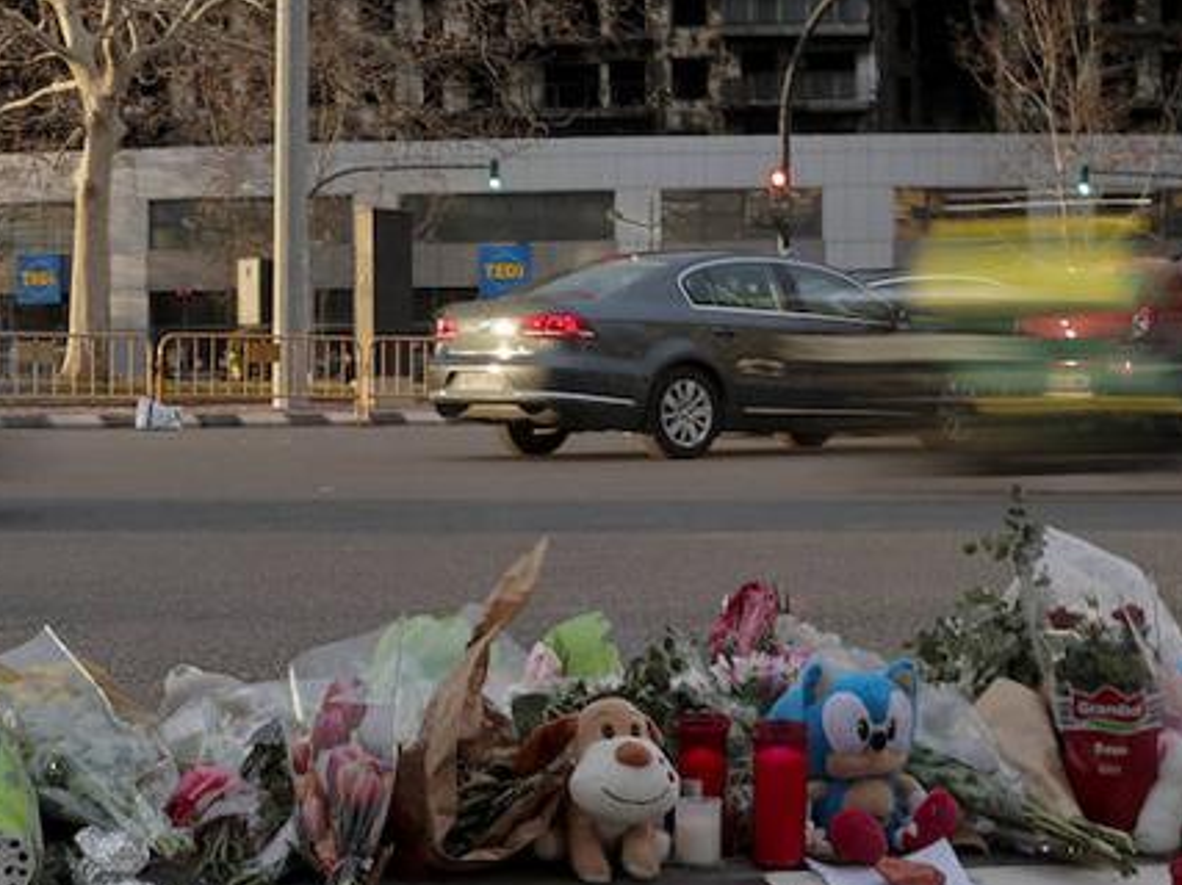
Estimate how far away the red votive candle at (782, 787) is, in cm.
429.7
